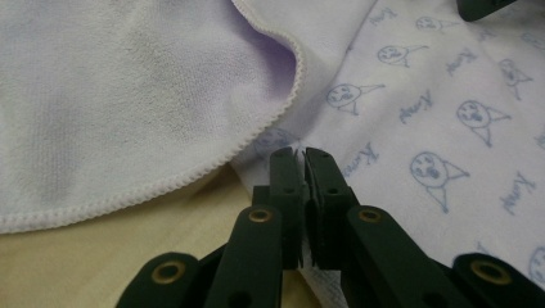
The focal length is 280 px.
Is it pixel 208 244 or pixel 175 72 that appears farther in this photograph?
pixel 175 72

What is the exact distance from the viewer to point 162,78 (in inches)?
5.17

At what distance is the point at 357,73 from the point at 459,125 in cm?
6.9

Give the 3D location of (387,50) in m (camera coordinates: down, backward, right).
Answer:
(-0.071, -0.190, 0.079)

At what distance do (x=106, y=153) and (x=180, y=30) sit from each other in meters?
0.08

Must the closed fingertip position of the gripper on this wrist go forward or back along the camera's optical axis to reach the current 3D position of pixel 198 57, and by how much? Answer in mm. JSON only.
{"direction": "forward", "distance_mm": 26}

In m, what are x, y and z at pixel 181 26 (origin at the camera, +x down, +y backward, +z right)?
(-0.071, -0.154, -0.050)

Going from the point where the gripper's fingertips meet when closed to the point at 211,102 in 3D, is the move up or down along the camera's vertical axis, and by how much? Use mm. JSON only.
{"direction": "up", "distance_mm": 31}

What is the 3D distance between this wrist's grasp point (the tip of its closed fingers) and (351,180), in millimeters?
28

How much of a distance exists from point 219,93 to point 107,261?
0.08m

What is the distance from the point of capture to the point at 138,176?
0.10 metres

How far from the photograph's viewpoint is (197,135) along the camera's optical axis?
0.12 metres

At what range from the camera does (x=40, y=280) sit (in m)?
0.10

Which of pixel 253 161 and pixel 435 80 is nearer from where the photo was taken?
pixel 253 161

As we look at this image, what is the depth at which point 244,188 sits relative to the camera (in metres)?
0.11

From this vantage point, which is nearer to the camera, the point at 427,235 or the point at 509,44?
the point at 427,235

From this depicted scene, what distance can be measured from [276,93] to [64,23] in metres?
0.12

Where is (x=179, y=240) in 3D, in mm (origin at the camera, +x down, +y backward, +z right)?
(28, -91, -31)

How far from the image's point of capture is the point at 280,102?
0.13 metres

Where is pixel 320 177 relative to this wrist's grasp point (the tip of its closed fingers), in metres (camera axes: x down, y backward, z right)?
(0.000, 0.027, 0.005)

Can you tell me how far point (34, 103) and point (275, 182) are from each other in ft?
0.33

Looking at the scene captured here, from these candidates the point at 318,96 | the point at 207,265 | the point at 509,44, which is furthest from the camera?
the point at 509,44

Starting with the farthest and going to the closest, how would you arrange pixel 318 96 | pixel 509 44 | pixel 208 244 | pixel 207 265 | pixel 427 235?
1. pixel 509 44
2. pixel 318 96
3. pixel 427 235
4. pixel 208 244
5. pixel 207 265

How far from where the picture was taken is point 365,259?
61mm

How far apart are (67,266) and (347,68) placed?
0.17m

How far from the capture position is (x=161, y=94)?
0.13 m

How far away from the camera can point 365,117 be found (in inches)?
5.89
